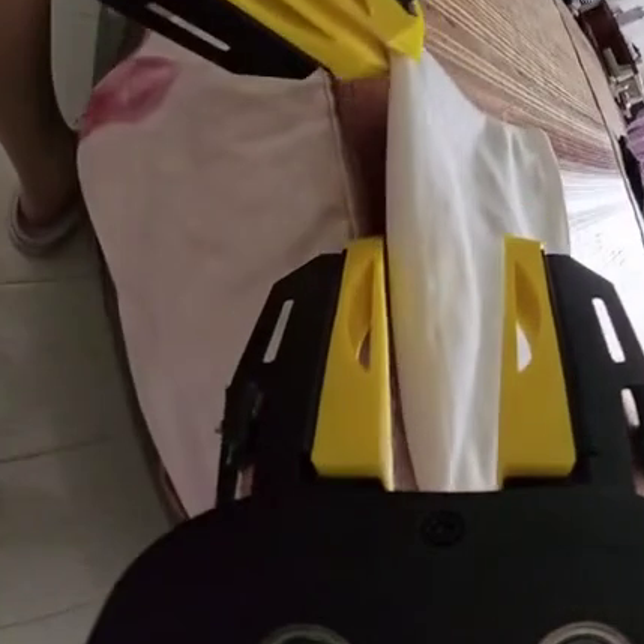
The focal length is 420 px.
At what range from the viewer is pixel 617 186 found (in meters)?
1.067

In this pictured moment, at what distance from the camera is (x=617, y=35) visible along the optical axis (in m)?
1.909

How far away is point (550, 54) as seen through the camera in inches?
32.34

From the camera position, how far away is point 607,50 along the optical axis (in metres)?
1.927

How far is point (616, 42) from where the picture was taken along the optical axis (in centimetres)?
194.6

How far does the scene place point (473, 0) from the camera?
513 mm

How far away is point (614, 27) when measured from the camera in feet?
6.206

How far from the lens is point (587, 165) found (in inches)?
32.81
